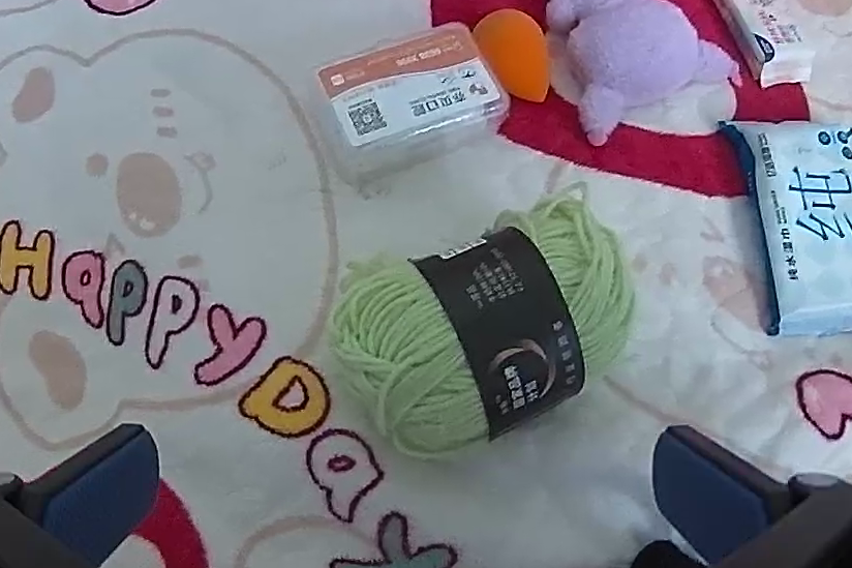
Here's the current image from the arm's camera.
Input: To pan the camera from the small white packet near column 764, row 24 toward the purple plush toy near column 630, row 45, which way should it turn, left or right?
Output: left
Input: If a photographer sorted just the small white packet near column 764, row 24 and the green yarn ball near column 485, row 339 into near and far layers, would the small white packet near column 764, row 24 go in the foreground or the background?
Output: the background
Input: If you scatter-plot the objects' pixel coordinates on matplotlib's default y-up axes without inverting them, which of the purple plush toy near column 630, row 45 or the blue wet-wipe pack near column 826, row 231 is plotted lower?
Output: the purple plush toy
Input: If a text caption were centered exactly between the purple plush toy near column 630, row 45 and the blue wet-wipe pack near column 826, row 231, on which side of the caption would the purple plush toy near column 630, row 45 be: left or right?
Output: left
Input: With zero at the image's left edge, would a horizontal ruler reading at the orange egg-shaped sponge near column 511, row 60 exceed one at the small white packet near column 764, row 24?
Output: no
Input: Which of the two gets the smaller horizontal pixel coordinate, the green yarn ball near column 485, row 339 or the blue wet-wipe pack near column 826, row 231?
Output: the green yarn ball
